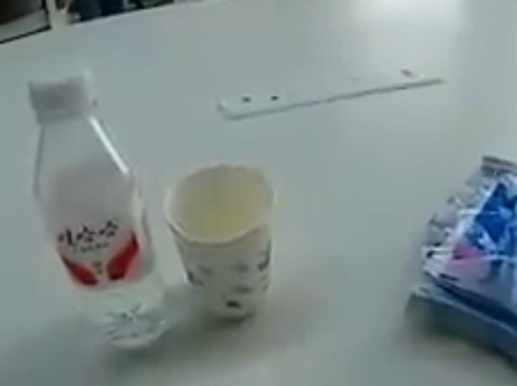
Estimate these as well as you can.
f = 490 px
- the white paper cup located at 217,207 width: 0.05 meters.
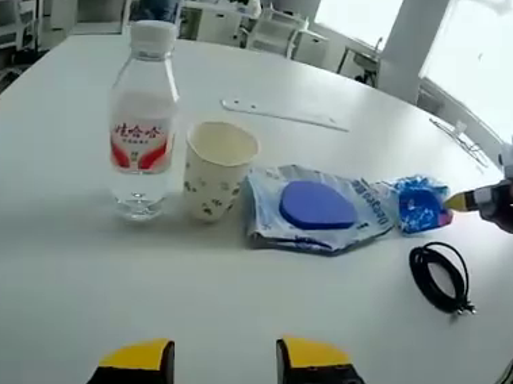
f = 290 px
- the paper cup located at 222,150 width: 0.05 meters.
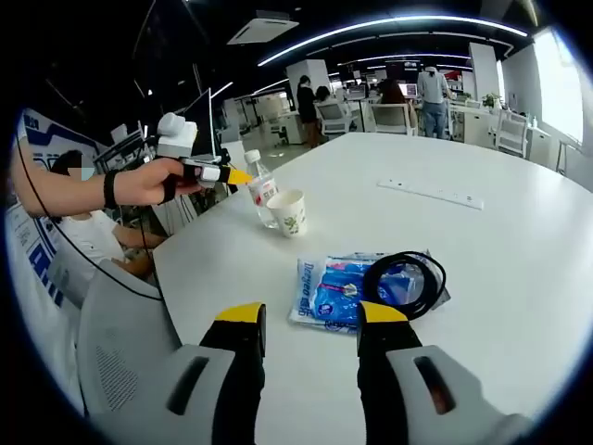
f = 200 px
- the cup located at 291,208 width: 0.06 meters.
